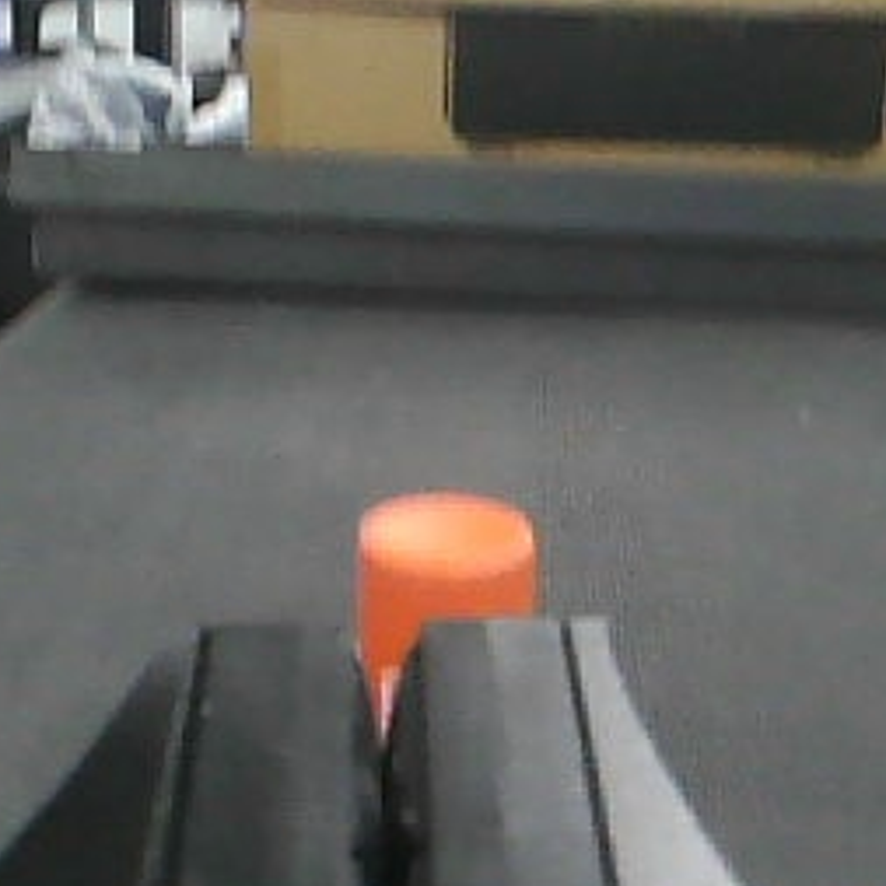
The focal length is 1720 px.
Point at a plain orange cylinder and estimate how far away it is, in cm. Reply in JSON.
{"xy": [443, 555], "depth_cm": 42.3}
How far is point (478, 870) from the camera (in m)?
0.085
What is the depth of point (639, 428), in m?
0.752
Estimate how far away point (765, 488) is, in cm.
68.8
